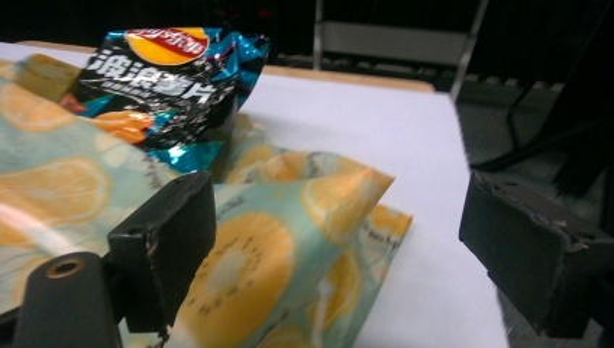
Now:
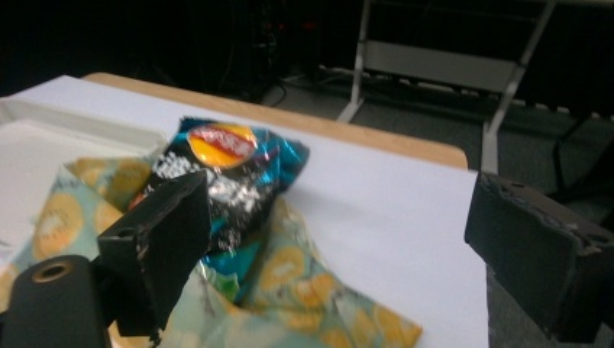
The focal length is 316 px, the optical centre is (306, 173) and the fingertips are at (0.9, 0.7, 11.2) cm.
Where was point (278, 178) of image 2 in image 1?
[237, 76]
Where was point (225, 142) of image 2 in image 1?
[171, 41]
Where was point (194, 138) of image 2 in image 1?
[133, 36]
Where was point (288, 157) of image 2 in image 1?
[246, 53]
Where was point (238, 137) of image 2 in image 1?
[186, 35]
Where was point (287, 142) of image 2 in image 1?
[243, 37]
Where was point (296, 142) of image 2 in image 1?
[254, 36]
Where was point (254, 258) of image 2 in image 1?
[218, 154]
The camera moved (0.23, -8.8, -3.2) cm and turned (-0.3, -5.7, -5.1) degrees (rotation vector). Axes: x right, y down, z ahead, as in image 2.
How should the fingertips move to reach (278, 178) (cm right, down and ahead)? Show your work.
In image 1: (237, 76)
Lens distortion: small
Corrected for the turn = (237, 76) rotated by (0.3, 5.7, 5.1) degrees = (278, 71)
Disparity in y = 71 - 178 = -107 px
Pixels from centre = 71 - 173 = -102 px
Depth = (focal length * move down - pixels from centre * move ahead) / disparity = (316 * (-8.8) - (-102) * (-3.2)) / (-107) = (-2780.8 - 326.4) / (-107) = -3107.2 / (-107) = 29.0 cm
Right of the camera = (x - centre x) * depth / focal length = (278 - 306) * 29.0 / 316 = -2.6 cm
Down from the camera = (y - centre y) * depth / focal length = (178 - 173) * 29.0 / 316 = 0.5 cm
From the fingertips = (right, down, depth) - fingertips = (-2.6, 0.5, 29.0) - (0.9, 0.7, 11.2) = (-3.5, -0.2, 17.8) cm
Would the fingertips close on that exact spot? no
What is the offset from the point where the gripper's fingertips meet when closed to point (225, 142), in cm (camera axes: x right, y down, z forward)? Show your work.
In image 1: (171, 41)
Lens distortion: small
Corrected for the turn = (171, 41) rotated by (0.3, 5.7, 5.1) degrees = (218, 34)
Disparity in y = 34 - 142 = -108 px
Pixels from centre = 34 - 173 = -139 px
Depth = (focal length * move down - pixels from centre * move ahead) / disparity = (316 * (-8.8) - (-139) * (-3.2)) / (-108) = (-2780.8 - 444.8) / (-108) = -3225.6 / (-108) = 29.9 cm
Right of the camera = (x - centre x) * depth / focal length = (225 - 306) * 29.9 / 316 = -7.7 cm
Down from the camera = (y - centre y) * depth / focal length = (142 - 173) * 29.9 / 316 = -2.9 cm
From the fingertips = (right, down, depth) - fingertips = (-7.7, -2.9, 29.9) - (0.9, 0.7, 11.2) = (-8.6, -3.6, 18.7) cm
Would the fingertips close on that exact spot? no
